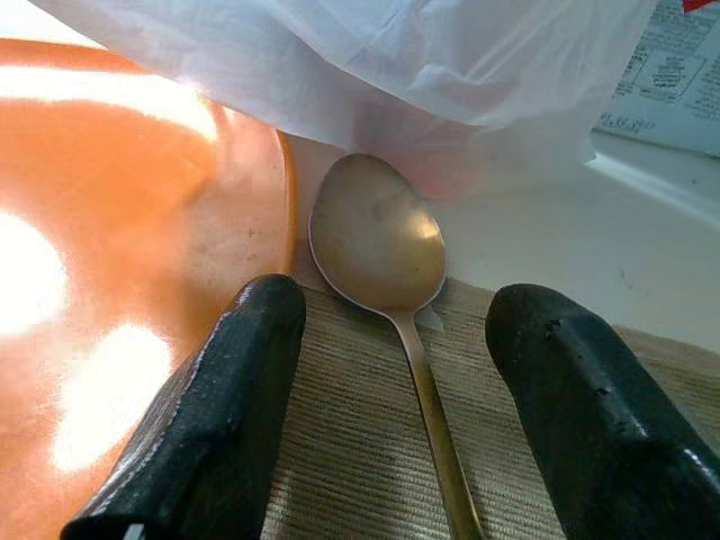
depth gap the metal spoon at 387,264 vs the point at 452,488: 37mm
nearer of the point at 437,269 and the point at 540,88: the point at 540,88
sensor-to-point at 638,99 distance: 197mm
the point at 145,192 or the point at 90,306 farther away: the point at 145,192
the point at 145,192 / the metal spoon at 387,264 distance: 81mm
